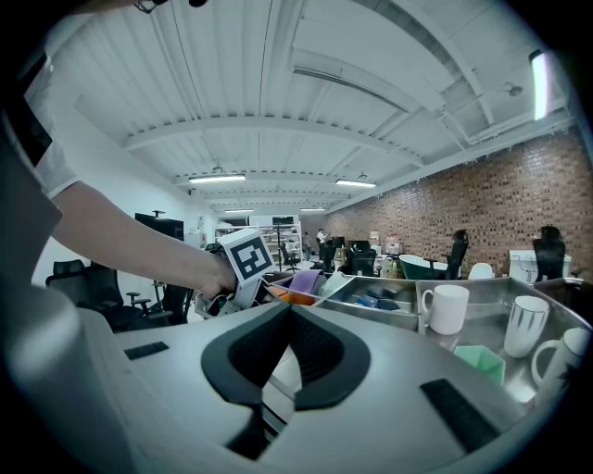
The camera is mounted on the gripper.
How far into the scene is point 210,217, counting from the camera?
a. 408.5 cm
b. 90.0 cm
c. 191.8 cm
a. 408.5 cm
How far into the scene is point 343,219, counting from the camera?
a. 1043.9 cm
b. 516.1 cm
b. 516.1 cm
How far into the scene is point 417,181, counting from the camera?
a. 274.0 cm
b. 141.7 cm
a. 274.0 cm
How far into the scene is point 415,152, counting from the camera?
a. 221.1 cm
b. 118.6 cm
a. 221.1 cm
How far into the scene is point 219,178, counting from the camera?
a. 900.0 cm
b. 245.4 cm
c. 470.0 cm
b. 245.4 cm
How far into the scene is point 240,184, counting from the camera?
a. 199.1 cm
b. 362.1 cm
b. 362.1 cm
